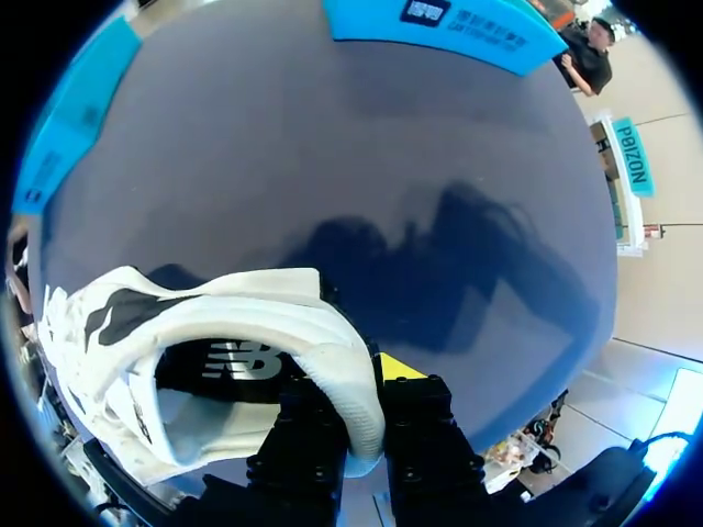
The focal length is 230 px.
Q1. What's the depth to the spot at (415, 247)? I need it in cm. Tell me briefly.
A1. The estimated depth of the spot at (415, 247) from the camera is 21.8 cm.

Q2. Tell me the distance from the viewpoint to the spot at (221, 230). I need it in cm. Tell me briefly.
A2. Relative to the camera, the spot at (221, 230) sits at a depth of 18.1 cm.

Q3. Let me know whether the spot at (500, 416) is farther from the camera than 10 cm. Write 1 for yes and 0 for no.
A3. 1

